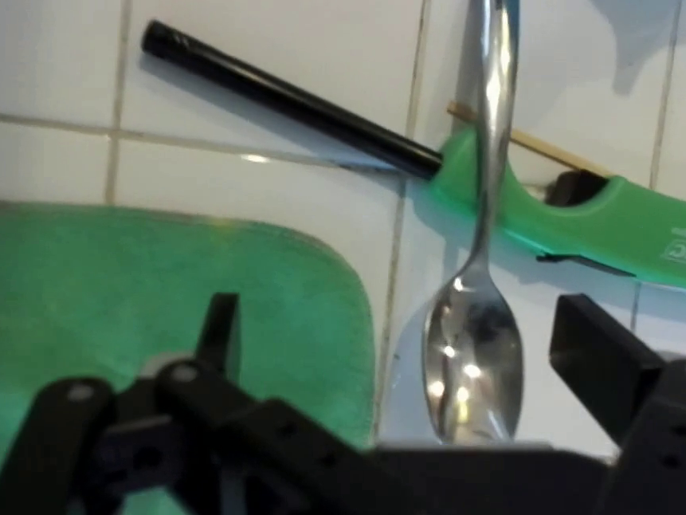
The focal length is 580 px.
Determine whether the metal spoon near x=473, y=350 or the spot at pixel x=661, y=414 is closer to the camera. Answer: I'd say the spot at pixel x=661, y=414.
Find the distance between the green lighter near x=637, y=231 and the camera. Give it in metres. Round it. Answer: 0.24 m, roughly.
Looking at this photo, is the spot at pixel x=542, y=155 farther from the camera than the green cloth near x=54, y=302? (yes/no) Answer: yes
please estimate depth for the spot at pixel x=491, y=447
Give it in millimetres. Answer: The spot at pixel x=491, y=447 sits about 100 mm away.
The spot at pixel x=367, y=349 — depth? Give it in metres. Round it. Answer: The depth is 0.23 m.
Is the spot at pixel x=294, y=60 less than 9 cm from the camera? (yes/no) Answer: no
